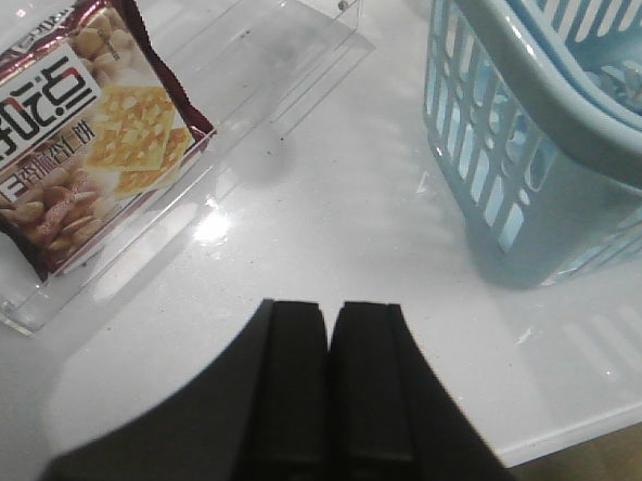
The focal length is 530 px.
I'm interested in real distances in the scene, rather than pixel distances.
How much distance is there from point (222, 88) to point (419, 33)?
0.18 metres

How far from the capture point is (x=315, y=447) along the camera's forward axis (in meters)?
0.07

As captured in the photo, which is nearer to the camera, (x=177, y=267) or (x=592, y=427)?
(x=592, y=427)

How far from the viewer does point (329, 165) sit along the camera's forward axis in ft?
1.29

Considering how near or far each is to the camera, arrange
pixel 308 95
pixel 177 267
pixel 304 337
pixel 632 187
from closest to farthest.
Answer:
1. pixel 304 337
2. pixel 632 187
3. pixel 177 267
4. pixel 308 95

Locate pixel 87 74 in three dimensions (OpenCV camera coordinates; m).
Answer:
(-0.130, -0.093, 0.298)

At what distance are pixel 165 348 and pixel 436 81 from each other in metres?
0.24

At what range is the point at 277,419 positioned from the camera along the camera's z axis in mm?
79

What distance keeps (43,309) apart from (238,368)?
0.31 meters

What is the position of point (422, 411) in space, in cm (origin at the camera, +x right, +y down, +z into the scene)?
(1.5, 2.6, 8.1)

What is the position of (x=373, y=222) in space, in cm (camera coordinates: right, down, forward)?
(3.7, -1.3, 37.1)

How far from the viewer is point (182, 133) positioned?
0.36 metres

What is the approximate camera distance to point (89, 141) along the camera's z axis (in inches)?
12.31

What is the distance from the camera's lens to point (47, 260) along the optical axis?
1.071 ft

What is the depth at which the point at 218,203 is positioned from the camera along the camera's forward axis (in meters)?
0.38

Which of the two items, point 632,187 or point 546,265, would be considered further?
point 546,265

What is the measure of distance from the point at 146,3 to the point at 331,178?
255 mm

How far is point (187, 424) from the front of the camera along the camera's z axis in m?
0.07

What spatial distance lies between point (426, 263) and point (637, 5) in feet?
0.84

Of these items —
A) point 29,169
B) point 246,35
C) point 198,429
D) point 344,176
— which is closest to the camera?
point 198,429

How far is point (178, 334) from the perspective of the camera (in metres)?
0.34

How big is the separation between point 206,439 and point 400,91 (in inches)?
15.47

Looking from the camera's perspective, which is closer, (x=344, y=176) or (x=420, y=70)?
(x=344, y=176)
